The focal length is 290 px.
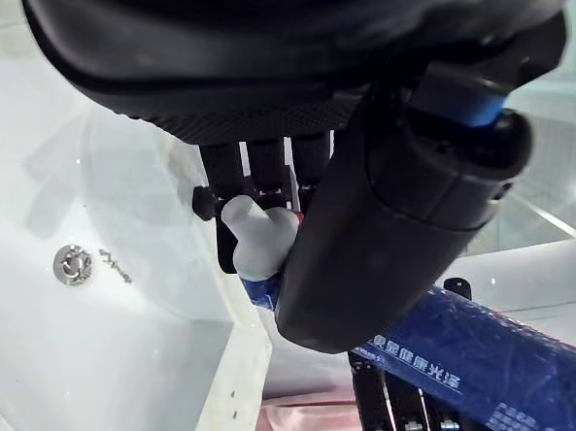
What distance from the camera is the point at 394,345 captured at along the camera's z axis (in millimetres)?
91

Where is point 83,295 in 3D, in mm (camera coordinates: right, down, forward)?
(-283, 111, 407)

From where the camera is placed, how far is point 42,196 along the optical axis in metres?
0.365

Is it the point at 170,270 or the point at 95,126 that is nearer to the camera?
the point at 95,126

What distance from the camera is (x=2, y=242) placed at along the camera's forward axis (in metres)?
0.323

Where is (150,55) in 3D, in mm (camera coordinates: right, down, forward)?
(-22, -26, 49)

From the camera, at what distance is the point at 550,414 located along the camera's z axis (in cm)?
7.3

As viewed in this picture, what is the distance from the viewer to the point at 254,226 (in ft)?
0.345

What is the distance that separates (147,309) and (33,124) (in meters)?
0.304

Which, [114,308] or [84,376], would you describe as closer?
[84,376]

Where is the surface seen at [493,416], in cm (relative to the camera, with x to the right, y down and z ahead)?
(5.7, 5.6, 7.8)

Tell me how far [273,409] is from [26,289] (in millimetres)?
567

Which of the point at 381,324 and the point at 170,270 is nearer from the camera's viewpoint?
the point at 381,324

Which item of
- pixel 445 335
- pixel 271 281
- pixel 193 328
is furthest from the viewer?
pixel 193 328

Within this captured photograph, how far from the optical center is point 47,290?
0.364 metres

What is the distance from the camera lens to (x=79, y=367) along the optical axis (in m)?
0.379

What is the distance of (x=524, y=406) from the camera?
0.245 feet

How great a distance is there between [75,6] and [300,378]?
2.532ft

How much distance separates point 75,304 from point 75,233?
0.312 ft

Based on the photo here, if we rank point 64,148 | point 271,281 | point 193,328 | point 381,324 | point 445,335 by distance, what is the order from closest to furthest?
point 381,324, point 445,335, point 271,281, point 64,148, point 193,328

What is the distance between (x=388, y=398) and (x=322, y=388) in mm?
609

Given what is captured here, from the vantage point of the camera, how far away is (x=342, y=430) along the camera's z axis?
664 millimetres

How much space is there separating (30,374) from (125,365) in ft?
0.401
